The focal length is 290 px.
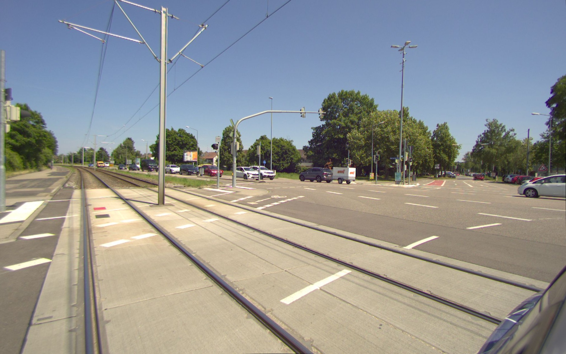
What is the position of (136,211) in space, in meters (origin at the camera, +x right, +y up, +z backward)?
(-4.74, -1.21, -9.71)

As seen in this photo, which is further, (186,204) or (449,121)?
(449,121)

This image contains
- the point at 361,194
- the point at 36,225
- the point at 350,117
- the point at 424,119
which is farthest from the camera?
the point at 424,119

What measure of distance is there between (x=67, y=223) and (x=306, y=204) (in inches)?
307

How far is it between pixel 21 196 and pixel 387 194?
698 inches

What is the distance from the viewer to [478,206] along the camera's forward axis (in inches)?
454

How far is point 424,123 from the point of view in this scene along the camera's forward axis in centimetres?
7436

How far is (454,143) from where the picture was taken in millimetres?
75276

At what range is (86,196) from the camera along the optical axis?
45.2 feet

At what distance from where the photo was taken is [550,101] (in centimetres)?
5795

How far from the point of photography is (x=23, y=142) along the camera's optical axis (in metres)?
46.1

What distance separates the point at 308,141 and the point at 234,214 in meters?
67.8

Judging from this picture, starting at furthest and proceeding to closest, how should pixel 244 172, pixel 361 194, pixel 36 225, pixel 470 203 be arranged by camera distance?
pixel 244 172 > pixel 361 194 > pixel 470 203 > pixel 36 225

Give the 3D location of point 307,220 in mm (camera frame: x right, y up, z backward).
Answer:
(830, -1319, -8590)

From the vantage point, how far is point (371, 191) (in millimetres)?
17926

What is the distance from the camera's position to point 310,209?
414 inches

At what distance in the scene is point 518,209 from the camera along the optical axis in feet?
34.5

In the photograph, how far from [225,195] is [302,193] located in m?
4.29

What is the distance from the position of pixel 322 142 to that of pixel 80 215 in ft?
214

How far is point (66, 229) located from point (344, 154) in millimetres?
67152

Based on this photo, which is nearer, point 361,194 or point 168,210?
point 168,210

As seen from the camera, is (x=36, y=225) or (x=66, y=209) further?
(x=66, y=209)

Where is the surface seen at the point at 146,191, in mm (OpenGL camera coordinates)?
(-7767, -995, -17086)
